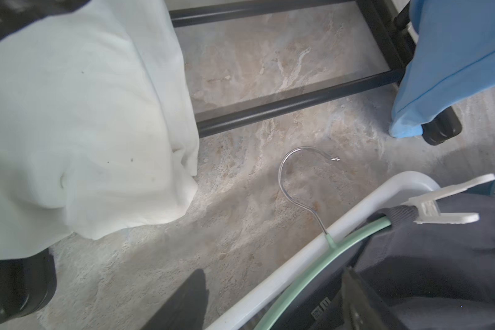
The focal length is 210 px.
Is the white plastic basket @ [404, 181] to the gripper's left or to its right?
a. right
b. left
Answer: a. right
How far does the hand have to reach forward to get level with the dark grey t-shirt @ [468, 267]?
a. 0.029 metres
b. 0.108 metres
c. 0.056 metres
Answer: c. 0.056 metres
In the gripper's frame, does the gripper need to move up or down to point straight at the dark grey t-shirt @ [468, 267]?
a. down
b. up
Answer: a. down
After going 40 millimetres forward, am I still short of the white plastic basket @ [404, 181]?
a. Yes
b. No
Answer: a. Yes
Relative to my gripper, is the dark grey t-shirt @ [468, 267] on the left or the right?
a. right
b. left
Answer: a. right
